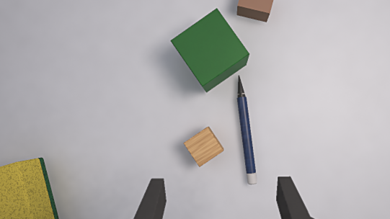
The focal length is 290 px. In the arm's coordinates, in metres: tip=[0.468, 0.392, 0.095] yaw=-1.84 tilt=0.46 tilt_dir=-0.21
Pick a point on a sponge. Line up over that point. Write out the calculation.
Sponge: pixel (17, 211)
Spot straight below the gripper: (224, 157)
Offset right in the picture ≈ -0.196 m
Offset up in the picture ≈ -0.044 m
Picture right, in the arm's axes = (cos(yaw), sin(yaw)) = (cos(-1.84), sin(-1.84)) = (-0.266, -0.964)
Picture up, in the arm's axes = (-sin(yaw), cos(yaw)) = (0.964, -0.266)
Move = offset right × picture right + offset up × picture up = -0.196 × (-0.266, -0.964) + (-0.044) × (0.964, -0.266) = (0.010, 0.201) m
New position = tip + move = (0.468, 0.392) + (0.010, 0.201) = (0.478, 0.593) m
Length of the move = √(0.010² + 0.201²) = 0.201 m
Lined up before moving (within 0.02 m)? 0.201 ≥ 0.02, so no
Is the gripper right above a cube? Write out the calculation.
Cube: pixel (204, 146)
Spot straight below the gripper: (224, 157)
Offset right in the picture ≈ -0.019 m
Offset up in the picture ≈ 0.015 m
Picture right, in the arm's axes = (cos(yaw), sin(yaw)) = (cos(-1.84), sin(-1.84)) = (-0.266, -0.964)
Picture up, in the arm's axes = (-sin(yaw), cos(yaw)) = (0.964, -0.266)
Move = offset right × picture right + offset up × picture up = -0.019 × (-0.266, -0.964) + 0.015 × (0.964, -0.266) = (0.020, 0.014) m
New position = tip + move = (0.468, 0.392) + (0.020, 0.014) = (0.488, 0.406) m
Length of the move = √(0.020² + 0.014²) = 0.024 m
Lined up (within 0.02 m)? 0.024 ≥ 0.02, so no
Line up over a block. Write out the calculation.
Block: pixel (256, 1)
Spot straight below the gripper: (224, 157)
Offset right in the picture ≈ 0.035 m
Offset up in the picture ≈ 0.155 m
Picture right, in the arm's axes = (cos(yaw), sin(yaw)) = (cos(-1.84), sin(-1.84)) = (-0.266, -0.964)
Picture up, in the arm's axes = (-sin(yaw), cos(yaw)) = (0.964, -0.266)
Move = offset right × picture right + offset up × picture up = 0.035 × (-0.266, -0.964) + 0.155 × (0.964, -0.266) = (0.140, -0.075) m
New position = tip + move = (0.468, 0.392) + (0.140, -0.075) = (0.608, 0.317) m
Length of the move = √(0.140² + (-0.075)²) = 0.159 m
Lined up before moving (within 0.02 m)? 0.159 ≥ 0.02, so no
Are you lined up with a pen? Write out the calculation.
Pen: pixel (246, 134)
Spot straight below the gripper: (224, 157)
Offset right in the picture ≈ 0.022 m
Offset up in the picture ≈ 0.024 m
Picture right, in the arm's axes = (cos(yaw), sin(yaw)) = (cos(-1.84), sin(-1.84)) = (-0.266, -0.964)
Picture up, in the arm's axes = (-sin(yaw), cos(yaw)) = (0.964, -0.266)
Move = offset right × picture right + offset up × picture up = 0.022 × (-0.266, -0.964) + 0.024 × (0.964, -0.266) = (0.017, -0.028) m
New position = tip + move = (0.468, 0.392) + (0.017, -0.028) = (0.485, 0.364) m
Length of the move = √(0.017² + (-0.028)²) = 0.033 m
Lined up (within 0.02 m)? 0.033 ≥ 0.02, so no
